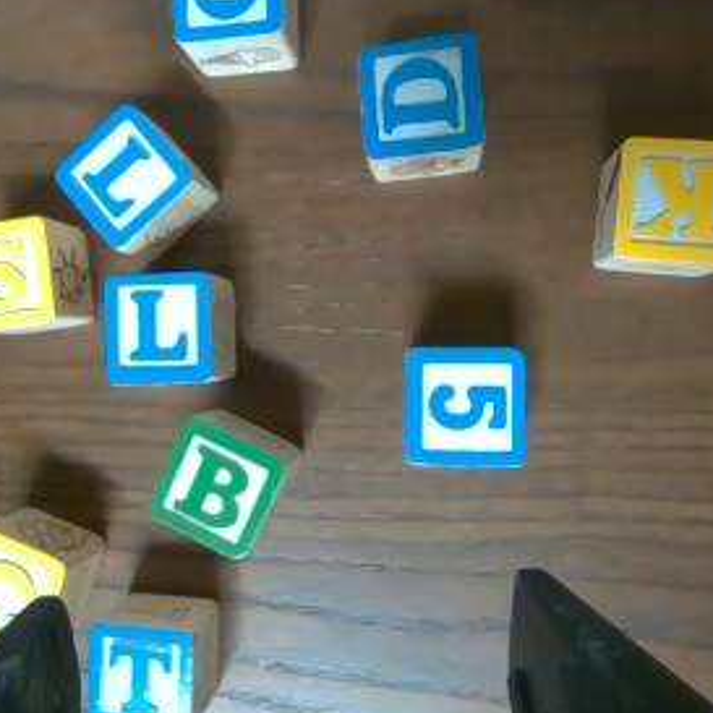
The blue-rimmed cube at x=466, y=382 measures thirty millimetres across.
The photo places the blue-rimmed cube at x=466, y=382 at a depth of two hundred fifteen millimetres.
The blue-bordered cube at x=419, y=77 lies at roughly two hundred eighteen millimetres from the camera.
